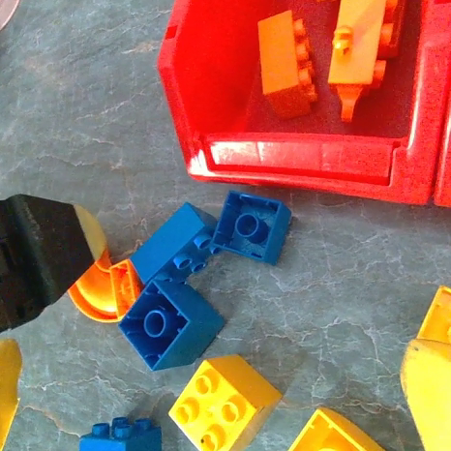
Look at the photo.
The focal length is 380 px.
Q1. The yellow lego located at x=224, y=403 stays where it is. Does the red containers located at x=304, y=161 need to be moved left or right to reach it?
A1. left

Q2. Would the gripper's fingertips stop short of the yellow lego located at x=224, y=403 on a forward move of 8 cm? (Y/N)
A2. N

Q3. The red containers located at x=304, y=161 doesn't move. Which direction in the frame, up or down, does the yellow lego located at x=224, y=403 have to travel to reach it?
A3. up

